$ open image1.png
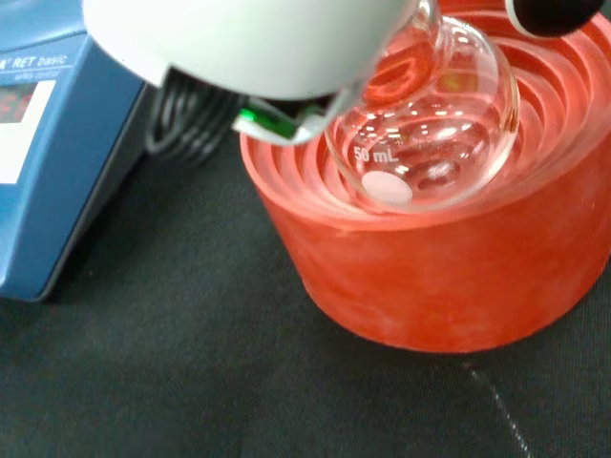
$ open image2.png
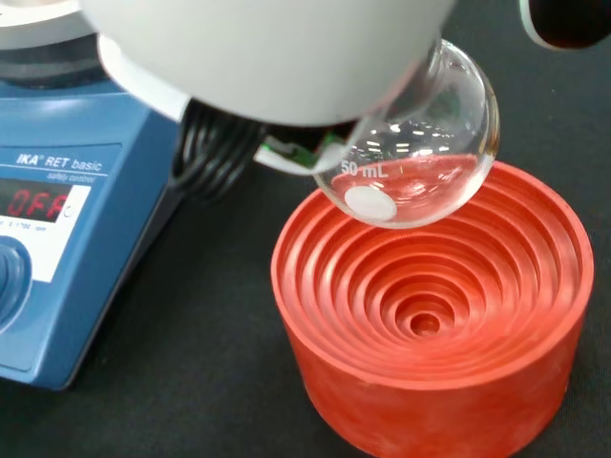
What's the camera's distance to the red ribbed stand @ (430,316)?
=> 20.3 centimetres
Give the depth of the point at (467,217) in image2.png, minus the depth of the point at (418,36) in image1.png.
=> 7.2 centimetres
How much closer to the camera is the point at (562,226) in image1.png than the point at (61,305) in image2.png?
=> 8.1 centimetres
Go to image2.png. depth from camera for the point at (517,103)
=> 29.5 centimetres
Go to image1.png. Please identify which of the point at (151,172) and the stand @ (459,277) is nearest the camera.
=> The stand @ (459,277)
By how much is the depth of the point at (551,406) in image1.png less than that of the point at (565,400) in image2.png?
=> 5.5 centimetres
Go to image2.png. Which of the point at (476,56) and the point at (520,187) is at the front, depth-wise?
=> The point at (520,187)
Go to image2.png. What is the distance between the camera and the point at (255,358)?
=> 21.7 centimetres
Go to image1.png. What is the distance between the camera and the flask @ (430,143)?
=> 13.9 centimetres
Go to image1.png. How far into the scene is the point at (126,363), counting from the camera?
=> 17.6 centimetres
